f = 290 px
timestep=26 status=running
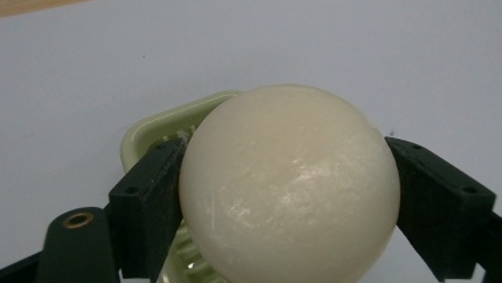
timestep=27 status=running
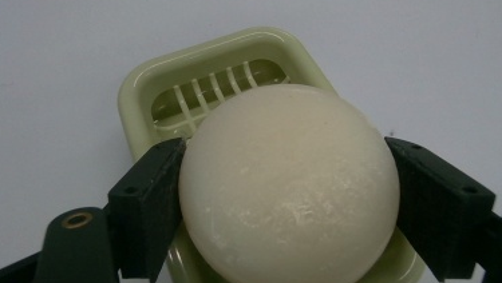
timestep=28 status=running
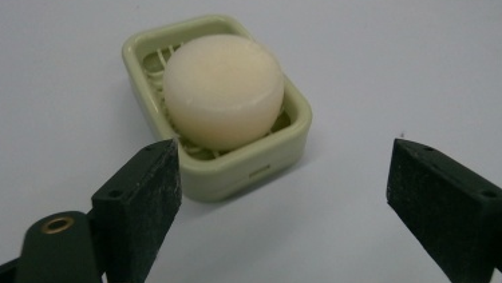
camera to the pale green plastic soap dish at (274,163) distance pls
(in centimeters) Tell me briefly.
It's roughly 16.6 cm from the lens.
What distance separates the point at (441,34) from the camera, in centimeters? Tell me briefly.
That's 27.4 cm.
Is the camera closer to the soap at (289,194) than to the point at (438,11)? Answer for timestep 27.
Yep
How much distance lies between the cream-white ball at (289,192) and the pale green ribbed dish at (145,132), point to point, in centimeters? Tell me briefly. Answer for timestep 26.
It's about 11.6 cm.
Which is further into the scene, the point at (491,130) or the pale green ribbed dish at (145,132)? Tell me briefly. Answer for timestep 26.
The more distant is the point at (491,130).
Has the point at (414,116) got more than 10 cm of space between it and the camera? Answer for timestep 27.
Yep
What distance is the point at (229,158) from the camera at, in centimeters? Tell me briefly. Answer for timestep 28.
That's 14.5 cm.
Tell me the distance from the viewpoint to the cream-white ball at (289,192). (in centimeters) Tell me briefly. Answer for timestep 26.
It's roughly 7.1 cm from the lens.
